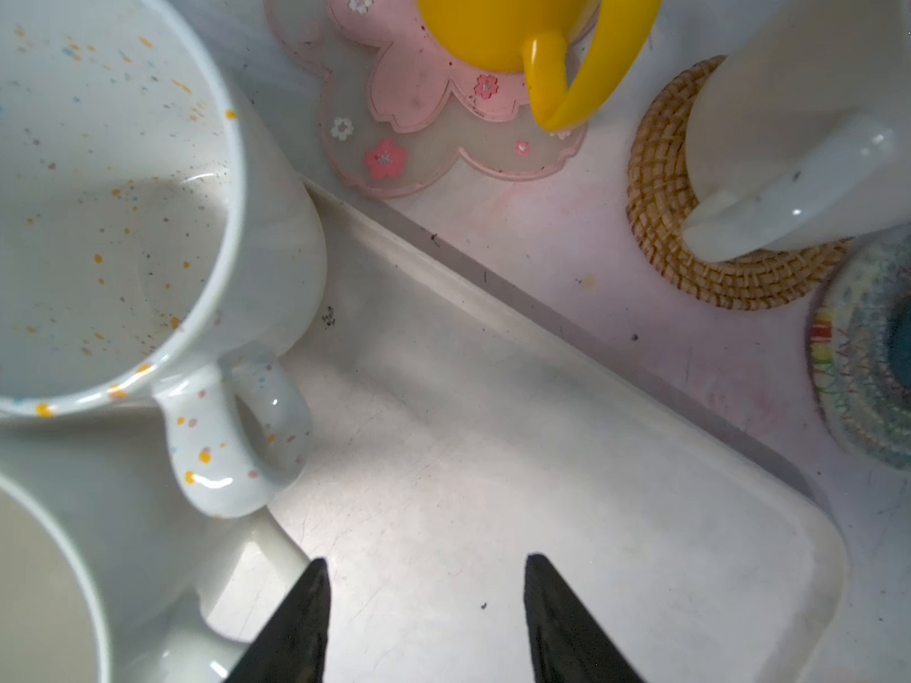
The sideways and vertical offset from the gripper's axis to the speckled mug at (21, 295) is 11.3 cm to the left and 5.4 cm up.
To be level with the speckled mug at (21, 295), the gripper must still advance 4.0 cm.
